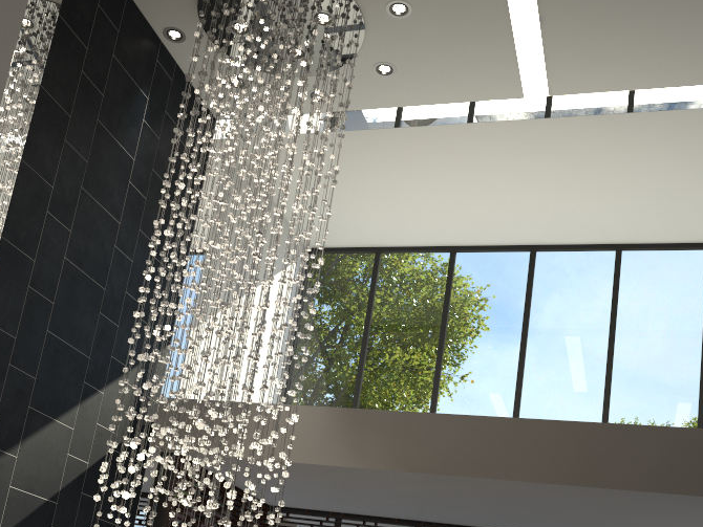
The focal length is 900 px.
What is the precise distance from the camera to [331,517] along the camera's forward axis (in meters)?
9.34

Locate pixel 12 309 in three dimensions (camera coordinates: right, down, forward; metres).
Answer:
(-2.22, 0.29, 5.82)

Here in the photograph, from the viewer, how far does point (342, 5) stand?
7.16 metres

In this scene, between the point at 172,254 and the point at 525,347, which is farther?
the point at 525,347

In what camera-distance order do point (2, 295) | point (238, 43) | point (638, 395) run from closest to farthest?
1. point (2, 295)
2. point (238, 43)
3. point (638, 395)

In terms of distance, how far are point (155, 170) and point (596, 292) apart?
15.7ft

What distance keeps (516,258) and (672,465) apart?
3969mm

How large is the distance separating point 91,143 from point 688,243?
6.11 metres

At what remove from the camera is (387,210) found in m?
9.88

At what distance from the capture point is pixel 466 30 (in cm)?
726

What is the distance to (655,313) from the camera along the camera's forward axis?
9.48 metres

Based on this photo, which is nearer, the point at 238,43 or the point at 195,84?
the point at 238,43

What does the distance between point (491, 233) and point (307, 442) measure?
12.1ft

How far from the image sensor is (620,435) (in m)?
6.73

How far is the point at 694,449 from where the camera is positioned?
6.54 metres

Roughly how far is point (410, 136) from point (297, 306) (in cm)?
299

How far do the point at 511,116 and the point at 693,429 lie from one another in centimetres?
306

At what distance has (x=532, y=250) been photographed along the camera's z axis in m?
10.1

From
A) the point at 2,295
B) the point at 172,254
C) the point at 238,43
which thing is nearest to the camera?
the point at 2,295

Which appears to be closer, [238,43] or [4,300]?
[4,300]

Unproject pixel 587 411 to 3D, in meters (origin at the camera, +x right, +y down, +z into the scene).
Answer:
(2.37, 1.50, 9.21)

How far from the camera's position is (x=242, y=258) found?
21.0ft

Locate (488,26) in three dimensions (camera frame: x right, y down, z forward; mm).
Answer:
(989, -1699, 7193)
